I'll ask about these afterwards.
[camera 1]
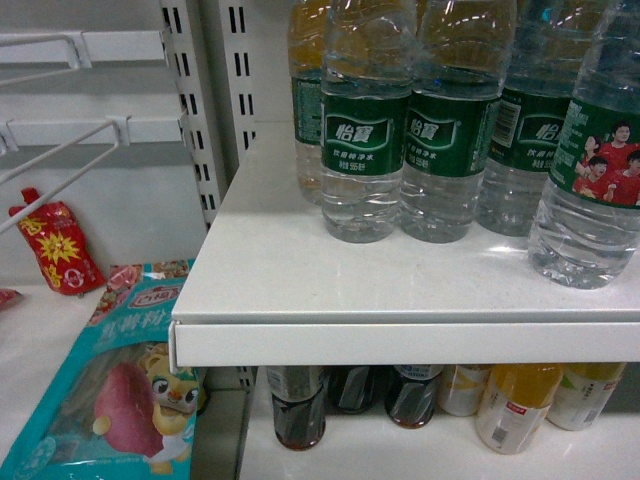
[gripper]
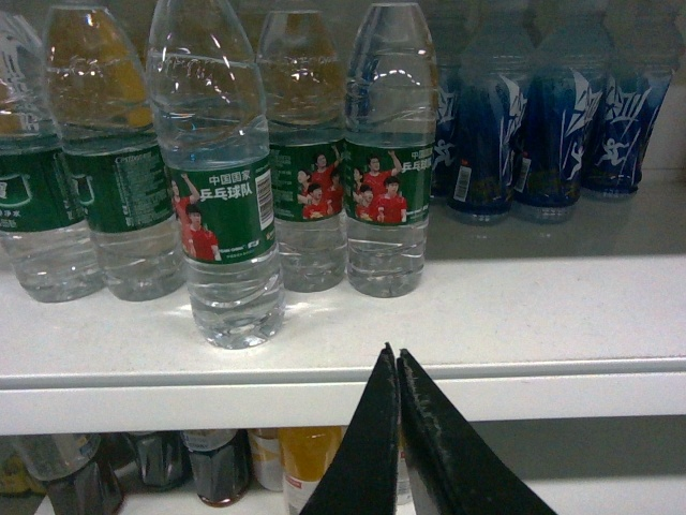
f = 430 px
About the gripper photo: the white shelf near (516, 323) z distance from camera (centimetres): 30.3
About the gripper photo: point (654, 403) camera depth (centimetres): 27.2
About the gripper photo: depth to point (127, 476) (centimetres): 51.0
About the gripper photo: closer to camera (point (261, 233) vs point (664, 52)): point (261, 233)
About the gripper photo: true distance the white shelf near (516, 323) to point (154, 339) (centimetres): 25.1
